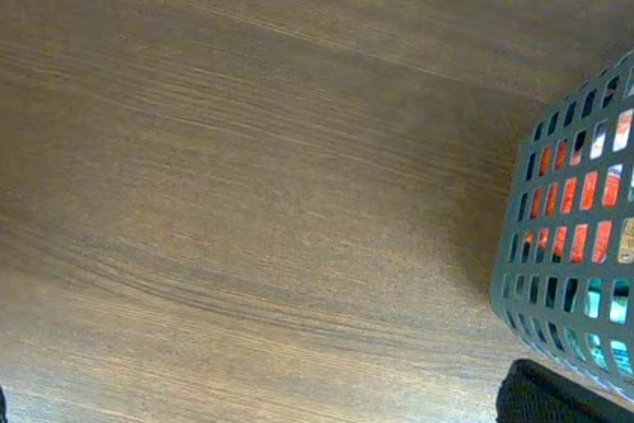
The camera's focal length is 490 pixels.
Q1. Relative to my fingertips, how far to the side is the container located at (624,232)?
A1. Right 7.9 in.

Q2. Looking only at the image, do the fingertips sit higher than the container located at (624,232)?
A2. No.

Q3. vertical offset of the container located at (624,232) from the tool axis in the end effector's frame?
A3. Down 2.1 in.

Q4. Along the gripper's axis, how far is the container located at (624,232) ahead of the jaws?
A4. Approximately 6.6 in.

